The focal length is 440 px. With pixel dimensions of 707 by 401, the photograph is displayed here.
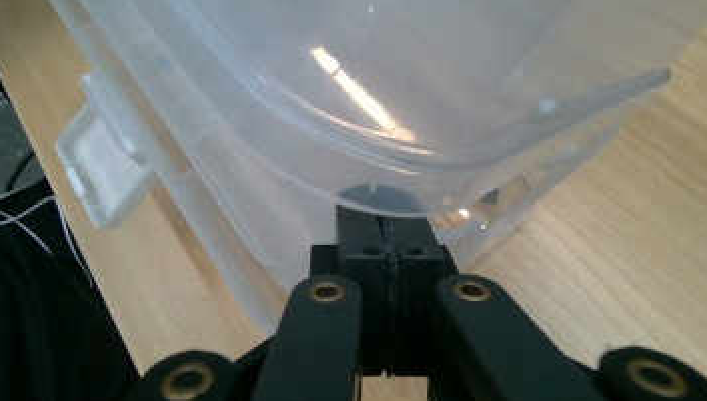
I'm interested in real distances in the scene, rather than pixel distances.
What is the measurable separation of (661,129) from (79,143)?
0.371 meters

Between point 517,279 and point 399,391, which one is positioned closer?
point 399,391

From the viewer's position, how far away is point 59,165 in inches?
12.34

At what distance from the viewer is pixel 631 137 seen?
0.299m

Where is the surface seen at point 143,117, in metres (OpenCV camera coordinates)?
(-0.104, -0.041, 0.209)

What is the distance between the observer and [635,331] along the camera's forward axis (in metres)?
0.247

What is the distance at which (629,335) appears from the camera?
0.808ft

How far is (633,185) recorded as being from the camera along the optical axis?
284mm

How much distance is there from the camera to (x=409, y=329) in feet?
0.265

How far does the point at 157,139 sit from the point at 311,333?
17.6cm

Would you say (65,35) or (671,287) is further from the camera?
(65,35)

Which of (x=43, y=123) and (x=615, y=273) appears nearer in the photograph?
(x=615, y=273)

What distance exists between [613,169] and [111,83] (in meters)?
0.305

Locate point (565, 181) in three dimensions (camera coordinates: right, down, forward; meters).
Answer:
(0.138, -0.013, 0.287)

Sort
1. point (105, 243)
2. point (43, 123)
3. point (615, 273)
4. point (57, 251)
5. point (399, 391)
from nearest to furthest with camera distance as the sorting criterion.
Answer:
point (399, 391), point (615, 273), point (105, 243), point (43, 123), point (57, 251)

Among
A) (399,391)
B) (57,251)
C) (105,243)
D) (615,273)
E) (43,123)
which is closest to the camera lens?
(399,391)

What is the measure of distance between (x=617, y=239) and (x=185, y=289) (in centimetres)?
26.7

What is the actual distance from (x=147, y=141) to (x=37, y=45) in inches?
10.83

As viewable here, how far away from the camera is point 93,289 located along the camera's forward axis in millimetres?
341

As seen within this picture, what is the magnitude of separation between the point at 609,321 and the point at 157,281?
0.269m

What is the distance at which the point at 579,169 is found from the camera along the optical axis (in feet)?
0.945

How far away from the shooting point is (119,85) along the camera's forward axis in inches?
8.39

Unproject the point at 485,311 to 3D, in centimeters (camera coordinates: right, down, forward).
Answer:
(1.9, 1.6, 6.5)
